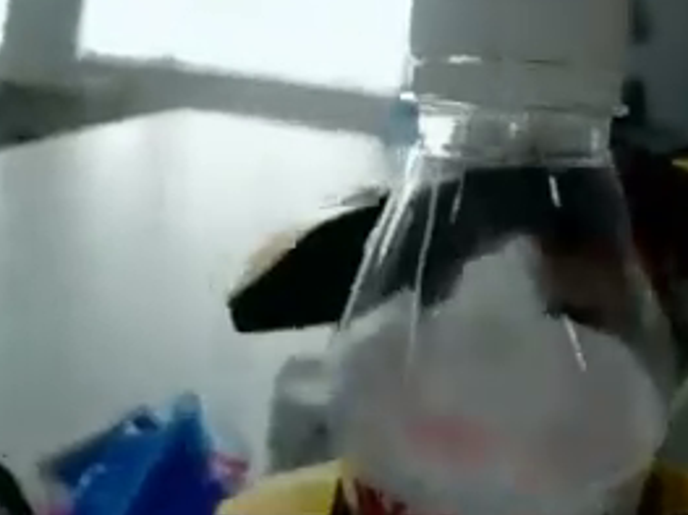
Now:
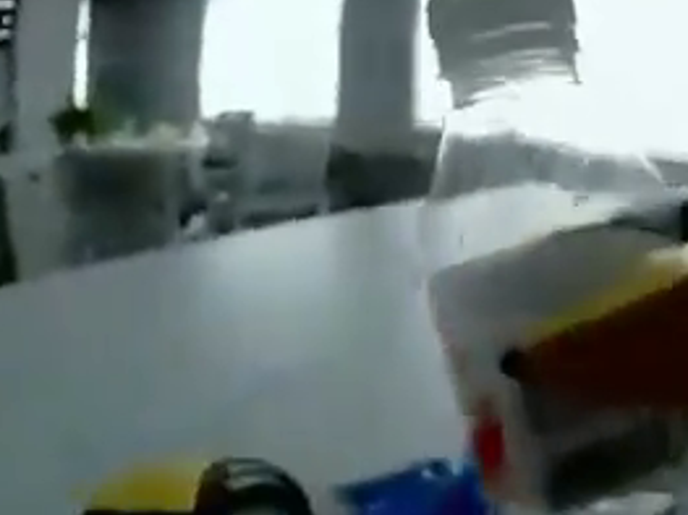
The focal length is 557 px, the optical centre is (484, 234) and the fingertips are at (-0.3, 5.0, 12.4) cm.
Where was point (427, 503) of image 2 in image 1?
[144, 466]
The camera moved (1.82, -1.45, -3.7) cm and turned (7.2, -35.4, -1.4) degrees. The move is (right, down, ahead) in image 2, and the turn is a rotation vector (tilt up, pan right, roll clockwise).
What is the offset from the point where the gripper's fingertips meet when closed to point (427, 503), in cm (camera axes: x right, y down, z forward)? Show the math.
In image 1: (144, 466)
Lens distortion: too large to triangulate
Estimated depth ≈ 32.6 cm
Right of the camera ≈ -3.7 cm
Down from the camera ≈ 17.2 cm
Offset = (right, down, depth) − fingertips = (-3.7, 17.2, 32.6) − (-0.3, 5.0, 12.4) = (-3.4, 12.2, 20.2) cm
Between the fingers? no
